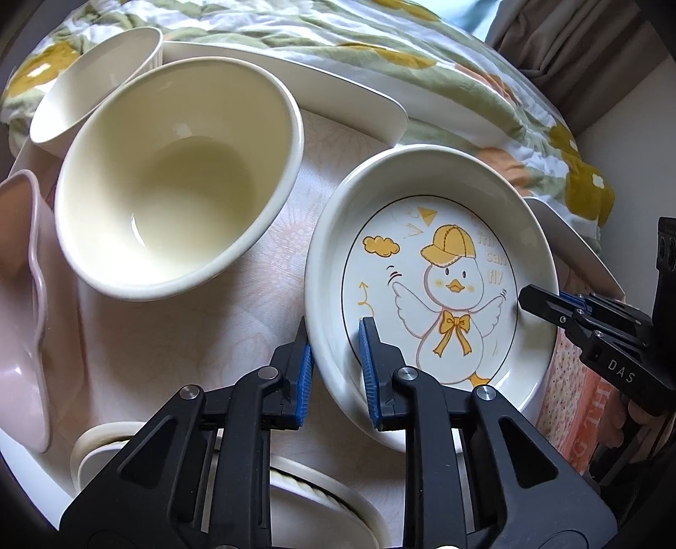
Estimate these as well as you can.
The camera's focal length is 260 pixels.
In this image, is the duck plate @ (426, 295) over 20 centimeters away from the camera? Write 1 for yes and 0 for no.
0

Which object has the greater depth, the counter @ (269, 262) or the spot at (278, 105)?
the counter @ (269, 262)

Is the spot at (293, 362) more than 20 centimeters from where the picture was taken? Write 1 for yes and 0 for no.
0

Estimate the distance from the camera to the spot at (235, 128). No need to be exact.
11 centimeters

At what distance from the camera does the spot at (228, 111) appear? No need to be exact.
11 centimeters

